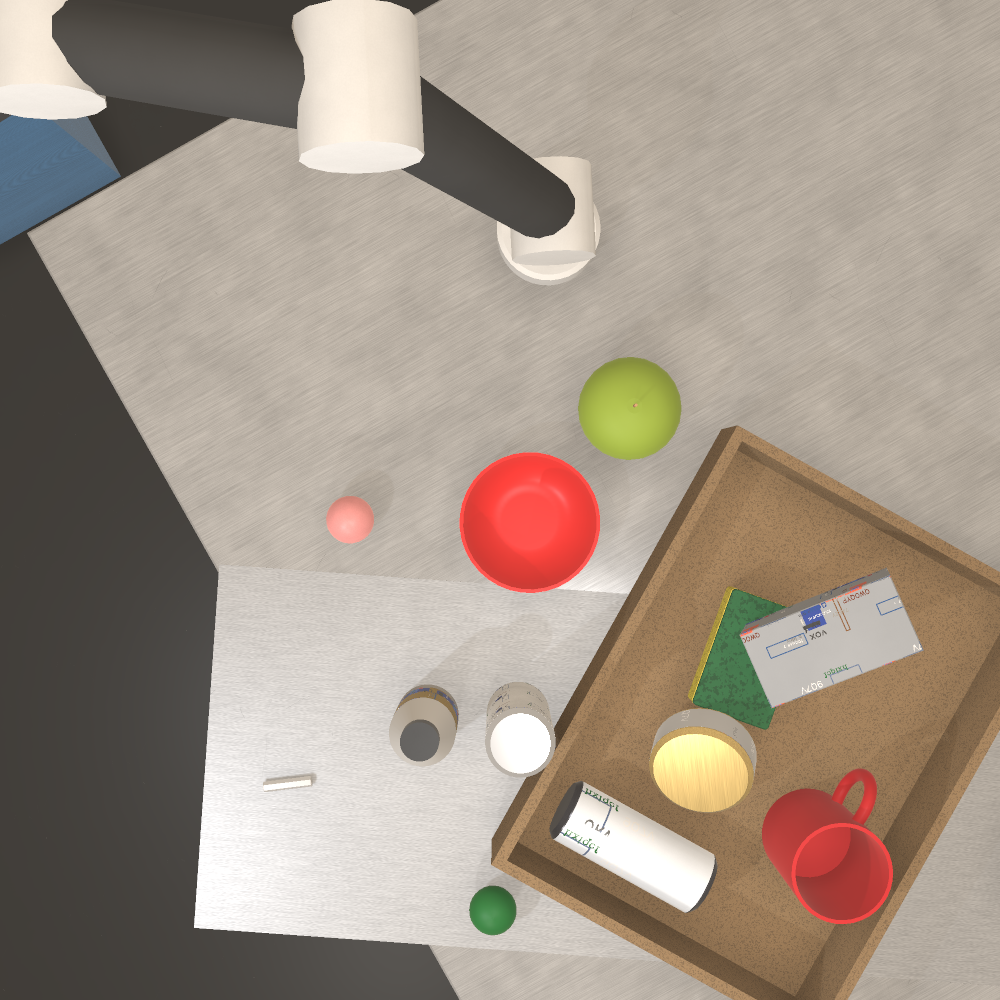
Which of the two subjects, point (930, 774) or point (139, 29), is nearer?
point (139, 29)

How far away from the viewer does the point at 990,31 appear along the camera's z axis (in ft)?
3.58

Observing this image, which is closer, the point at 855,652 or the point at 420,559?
the point at 855,652

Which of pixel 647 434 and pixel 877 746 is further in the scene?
pixel 877 746

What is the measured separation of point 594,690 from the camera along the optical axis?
1021 millimetres

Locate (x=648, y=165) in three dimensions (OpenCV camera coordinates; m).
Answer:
(0.126, -0.284, 1.091)

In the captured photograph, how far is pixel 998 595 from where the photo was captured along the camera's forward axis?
1086mm

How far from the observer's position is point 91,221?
3.581ft

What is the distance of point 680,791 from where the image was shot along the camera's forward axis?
1057 mm

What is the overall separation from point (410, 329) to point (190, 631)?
0.88 meters

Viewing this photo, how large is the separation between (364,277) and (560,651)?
1.177ft

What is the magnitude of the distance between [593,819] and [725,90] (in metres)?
0.62

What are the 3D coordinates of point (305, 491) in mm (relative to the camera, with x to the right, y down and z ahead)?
(-165, -7, 1094)

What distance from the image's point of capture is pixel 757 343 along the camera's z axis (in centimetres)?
109.3

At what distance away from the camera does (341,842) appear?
1097 millimetres

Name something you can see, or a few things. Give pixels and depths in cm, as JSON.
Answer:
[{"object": "bowl", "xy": [529, 522], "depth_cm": 109.0}, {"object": "ball", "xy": [350, 519], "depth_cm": 105.5}]

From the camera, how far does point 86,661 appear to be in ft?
5.98

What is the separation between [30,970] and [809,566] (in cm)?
133.3
